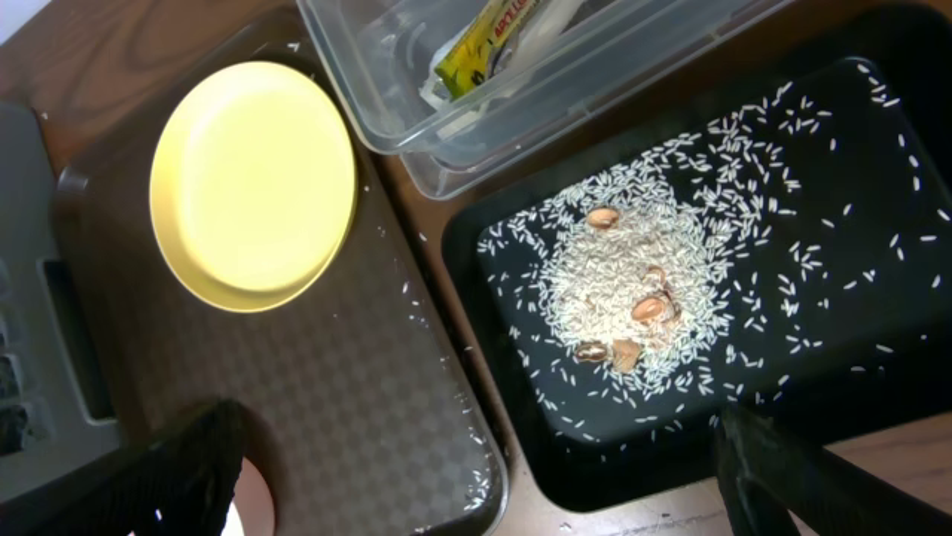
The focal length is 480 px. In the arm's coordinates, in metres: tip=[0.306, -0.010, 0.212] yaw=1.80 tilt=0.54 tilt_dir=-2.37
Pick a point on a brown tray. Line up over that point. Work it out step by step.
Brown tray: at (375, 453)
Where the gripper would land: (576, 332)
Error right in the picture ≈ -0.141 m
Error up in the picture ≈ -0.091 m
Picture right, in the arm's axes = (cos(yaw), sin(yaw)) = (cos(1.80), sin(1.80)) = (-0.227, 0.974)
Picture up, in the arm's axes = (-sin(yaw), cos(yaw)) = (-0.974, -0.227)
Move = error right × picture right + error up × picture up = -0.141 × (-0.227, 0.974) + (-0.091) × (-0.974, -0.227) = (0.121, -0.117) m
Target = tip + move = (0.306, -0.010) + (0.121, -0.117) = (0.427, -0.127) m
Distance to move = √(0.121² + (-0.117)²) = 0.168 m
Already lined up (within 0.02 m)? 0.168 ≥ 0.02, so no
